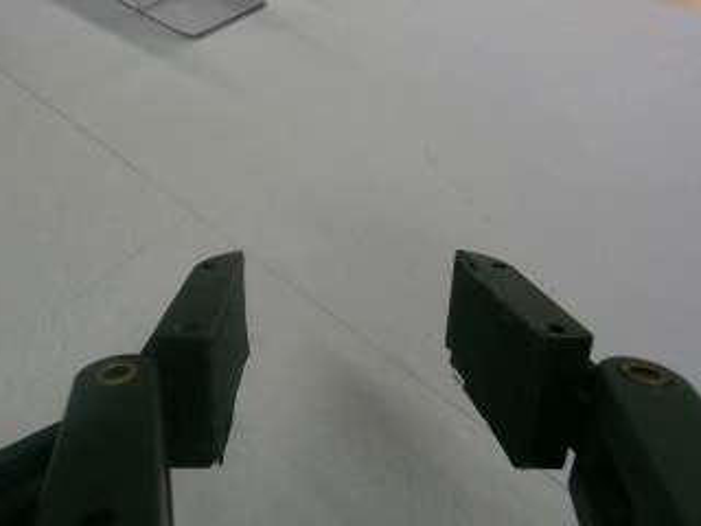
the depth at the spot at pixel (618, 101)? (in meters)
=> 0.236 m.
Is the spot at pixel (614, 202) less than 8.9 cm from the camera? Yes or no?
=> No.
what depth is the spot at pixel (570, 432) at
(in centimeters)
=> 7.6 cm.
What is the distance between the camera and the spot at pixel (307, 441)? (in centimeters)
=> 12.7 cm.
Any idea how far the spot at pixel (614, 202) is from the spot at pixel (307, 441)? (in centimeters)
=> 15.0 cm.
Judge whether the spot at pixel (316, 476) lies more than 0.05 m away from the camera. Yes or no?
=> Yes.
